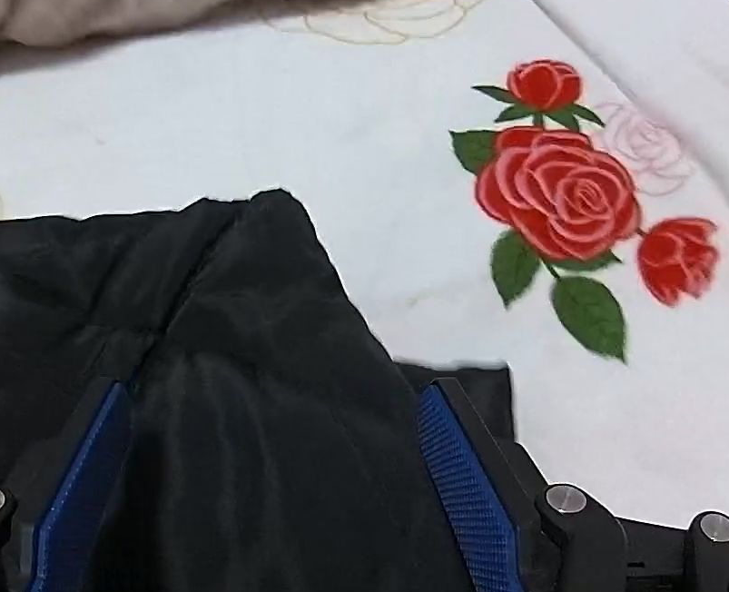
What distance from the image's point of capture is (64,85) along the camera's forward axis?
349 millimetres

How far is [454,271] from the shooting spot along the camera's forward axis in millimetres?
250

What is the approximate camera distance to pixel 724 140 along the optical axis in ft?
0.865

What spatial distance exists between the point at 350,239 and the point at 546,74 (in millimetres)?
172

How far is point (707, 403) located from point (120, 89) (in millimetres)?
391

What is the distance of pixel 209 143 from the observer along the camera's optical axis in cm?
30.5

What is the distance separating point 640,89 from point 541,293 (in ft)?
0.539

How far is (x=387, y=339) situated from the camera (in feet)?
0.768

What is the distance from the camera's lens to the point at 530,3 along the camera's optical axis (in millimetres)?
362

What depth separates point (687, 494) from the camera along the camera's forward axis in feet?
0.604

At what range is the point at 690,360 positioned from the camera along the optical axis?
0.705ft

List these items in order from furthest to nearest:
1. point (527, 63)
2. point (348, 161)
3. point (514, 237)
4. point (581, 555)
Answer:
point (527, 63) → point (348, 161) → point (514, 237) → point (581, 555)

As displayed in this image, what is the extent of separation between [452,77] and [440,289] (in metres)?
0.155

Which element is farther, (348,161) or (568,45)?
(568,45)

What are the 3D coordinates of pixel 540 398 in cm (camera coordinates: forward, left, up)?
(21.4, -7.1, -4.1)

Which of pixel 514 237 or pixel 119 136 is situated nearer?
pixel 514 237

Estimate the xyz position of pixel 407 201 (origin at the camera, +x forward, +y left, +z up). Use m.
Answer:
(0.274, -0.022, 0.046)

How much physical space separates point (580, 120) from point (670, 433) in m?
0.181

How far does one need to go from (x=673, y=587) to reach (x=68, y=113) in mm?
396

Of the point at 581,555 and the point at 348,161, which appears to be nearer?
the point at 581,555

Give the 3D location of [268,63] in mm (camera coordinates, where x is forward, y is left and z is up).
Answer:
(349, 62, 156)

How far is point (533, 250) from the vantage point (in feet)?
0.831

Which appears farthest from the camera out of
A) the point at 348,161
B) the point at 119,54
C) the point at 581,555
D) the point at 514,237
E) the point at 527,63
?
the point at 119,54
